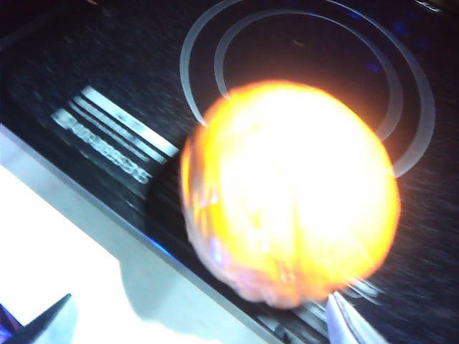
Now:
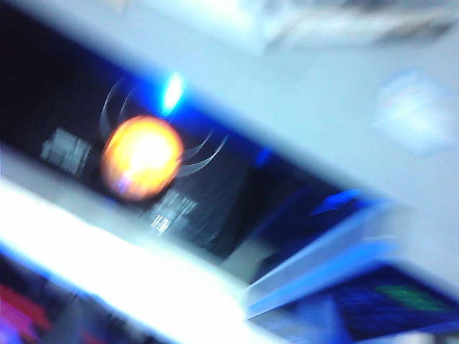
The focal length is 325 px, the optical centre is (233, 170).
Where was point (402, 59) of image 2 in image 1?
out of view
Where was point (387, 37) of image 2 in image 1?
out of view
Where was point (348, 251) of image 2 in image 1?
out of view
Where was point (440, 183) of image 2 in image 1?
out of view
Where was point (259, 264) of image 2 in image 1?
out of view
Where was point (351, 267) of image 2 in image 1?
out of view
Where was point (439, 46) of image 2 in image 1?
out of view
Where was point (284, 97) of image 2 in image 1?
out of view
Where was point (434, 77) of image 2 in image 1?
out of view
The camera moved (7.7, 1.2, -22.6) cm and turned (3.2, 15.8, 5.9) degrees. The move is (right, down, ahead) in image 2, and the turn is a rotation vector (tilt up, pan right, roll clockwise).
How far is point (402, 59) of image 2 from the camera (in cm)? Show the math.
In image 1: out of view, so can't triangulate
Estimated depth ≈ 29.6 cm
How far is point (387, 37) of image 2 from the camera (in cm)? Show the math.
In image 1: out of view, so can't triangulate
Estimated depth ≈ 28.7 cm
